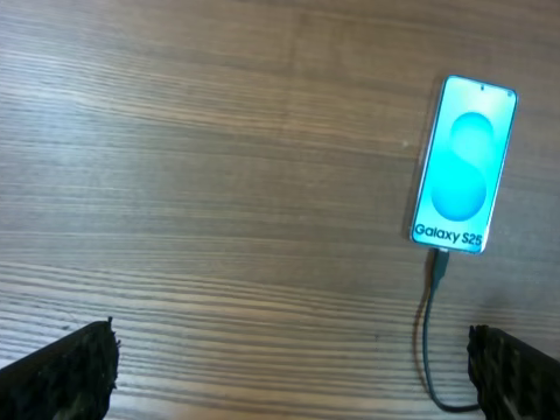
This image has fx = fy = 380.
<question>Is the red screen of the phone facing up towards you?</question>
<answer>The phone's screen is facing up, but it is light blue, not red.</answer>
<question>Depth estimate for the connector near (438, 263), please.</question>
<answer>The camera sees the connector near (438, 263) at a depth of 0.329 metres.</answer>
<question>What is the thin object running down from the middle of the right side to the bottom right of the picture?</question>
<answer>A black cable</answer>
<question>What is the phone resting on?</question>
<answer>The phone is resting on a brown wooden surface.</answer>
